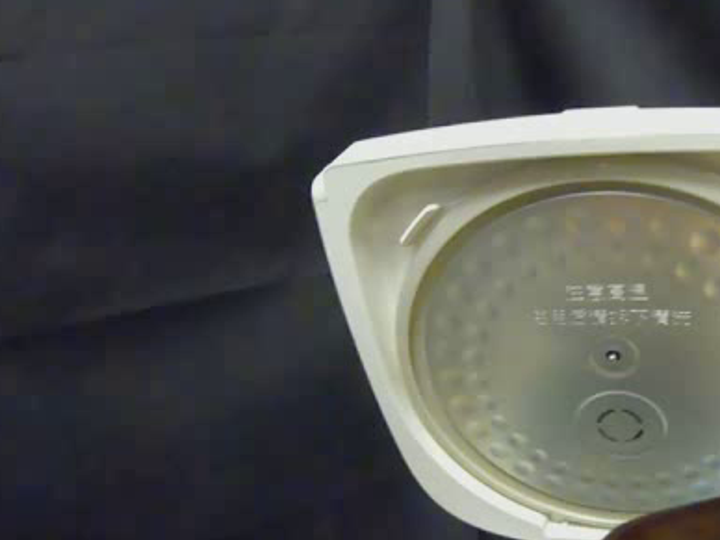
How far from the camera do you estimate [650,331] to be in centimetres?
21.5

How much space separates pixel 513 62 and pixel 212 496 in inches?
37.90

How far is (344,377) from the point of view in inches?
43.62

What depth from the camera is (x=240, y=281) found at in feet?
3.468

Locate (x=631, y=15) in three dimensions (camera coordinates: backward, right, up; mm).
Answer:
(-548, 261, 325)

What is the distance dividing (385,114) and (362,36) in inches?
5.97

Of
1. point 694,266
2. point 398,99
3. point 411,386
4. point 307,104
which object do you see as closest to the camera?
point 694,266

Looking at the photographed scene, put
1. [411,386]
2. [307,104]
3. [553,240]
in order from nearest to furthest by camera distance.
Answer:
[553,240]
[411,386]
[307,104]

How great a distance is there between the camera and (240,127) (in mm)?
1020

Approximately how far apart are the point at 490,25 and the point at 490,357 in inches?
24.92

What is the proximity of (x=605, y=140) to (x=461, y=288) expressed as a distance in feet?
0.309

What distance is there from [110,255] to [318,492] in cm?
64.4

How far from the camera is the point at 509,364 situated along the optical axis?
254 mm

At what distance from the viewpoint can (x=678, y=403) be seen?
0.725 ft

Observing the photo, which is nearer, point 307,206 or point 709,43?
point 709,43

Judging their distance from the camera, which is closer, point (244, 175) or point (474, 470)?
point (474, 470)

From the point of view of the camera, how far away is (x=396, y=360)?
27.2 cm

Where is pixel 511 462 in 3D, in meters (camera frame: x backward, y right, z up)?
(-0.280, 0.072, -0.111)

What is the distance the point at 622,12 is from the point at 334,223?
1.683 feet

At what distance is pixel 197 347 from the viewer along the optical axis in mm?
1029

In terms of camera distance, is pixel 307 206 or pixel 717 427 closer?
pixel 717 427

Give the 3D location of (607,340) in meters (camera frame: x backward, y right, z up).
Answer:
(-0.226, 0.101, -0.033)

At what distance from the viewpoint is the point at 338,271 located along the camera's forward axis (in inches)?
9.94
